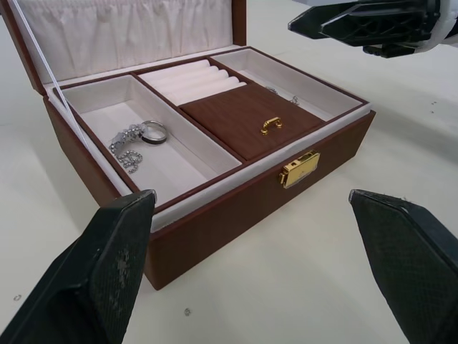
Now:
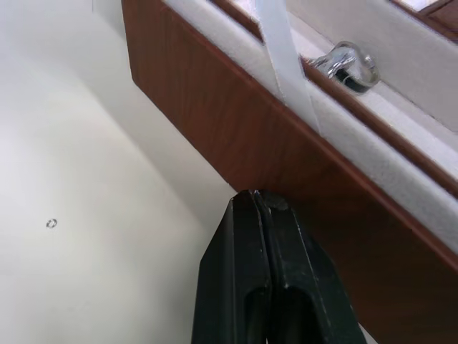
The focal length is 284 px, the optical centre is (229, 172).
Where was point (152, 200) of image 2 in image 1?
[61, 209]
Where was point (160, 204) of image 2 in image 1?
[65, 211]
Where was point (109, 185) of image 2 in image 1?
[38, 203]
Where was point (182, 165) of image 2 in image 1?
[84, 191]
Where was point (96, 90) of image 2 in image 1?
[45, 158]
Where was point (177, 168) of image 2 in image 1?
[81, 193]
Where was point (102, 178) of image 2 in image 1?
[35, 200]
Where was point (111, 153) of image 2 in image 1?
[45, 188]
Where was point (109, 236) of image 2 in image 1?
[30, 227]
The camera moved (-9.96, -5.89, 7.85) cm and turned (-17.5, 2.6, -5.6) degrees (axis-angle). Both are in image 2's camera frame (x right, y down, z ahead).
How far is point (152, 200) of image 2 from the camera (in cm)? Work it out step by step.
Match in image 1: (61, 209)
Lens distortion: small
With the camera's turn undone = (61, 209) rotated by (17.5, -2.6, 5.6) degrees = (42, 103)
Parallax in x = 42 - 152 = -110 px
Pixels from centre = 42 - 229 = -187 px
Depth = (focal length * move right - pixels from centre * move ahead) / parallax = (284 * (-9.96) - (-187) * 7.85) / (-110) = (-2828.64 - (-1467.95)) / (-110) = -1360.69 / (-110) = 12.4 cm
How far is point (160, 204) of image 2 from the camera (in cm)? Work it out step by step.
Match in image 1: (65, 211)
Lens distortion: small
With the camera's turn undone = (65, 211) rotated by (17.5, -2.6, 5.6) degrees = (46, 106)
Parallax in x = 46 - 160 = -114 px
Pixels from centre = 46 - 229 = -183 px
Depth = (focal length * move right - pixels from centre * move ahead) / parallax = (284 * (-9.96) - (-183) * 7.85) / (-114) = (-2828.64 - (-1436.55)) / (-114) = -1392.09 / (-114) = 12.2 cm
